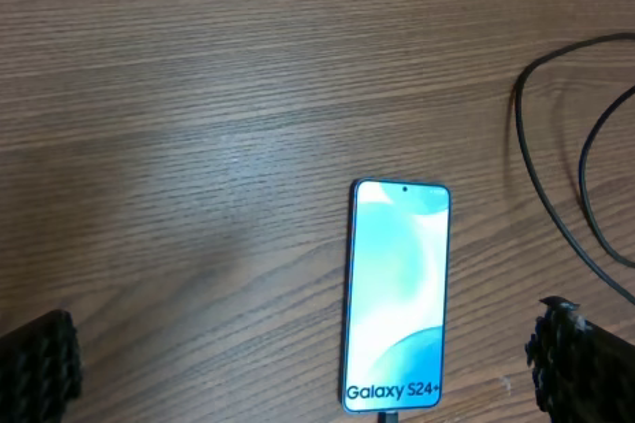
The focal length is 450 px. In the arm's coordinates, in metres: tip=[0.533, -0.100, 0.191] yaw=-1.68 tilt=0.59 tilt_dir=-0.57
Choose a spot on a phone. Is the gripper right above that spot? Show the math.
Phone: pixel (398, 230)
Going straight down, the gripper lands at: (203, 248)
Gap right in the picture: about 0.132 m
Gap up in the picture: about 0.011 m
Picture right, in the arm's axes = (cos(yaw), sin(yaw)) = (cos(-1.68), sin(-1.68)) = (-0.109, -0.994)
Picture up, in the arm's axes = (-sin(yaw), cos(yaw)) = (0.994, -0.109)
Move = gap right * picture right + gap up * picture up = 0.132 * (-0.109, -0.994) + 0.011 * (0.994, -0.109) = (-0.003, -0.132) m
Goal = tip + move = (0.533, -0.100) + (-0.003, -0.132) = (0.530, -0.232) m
Length of the move = sqrt((-0.003)^2 + (-0.132)^2) = 0.132 m
Lined up (within 0.02 m)? 0.132 >= 0.02, so no
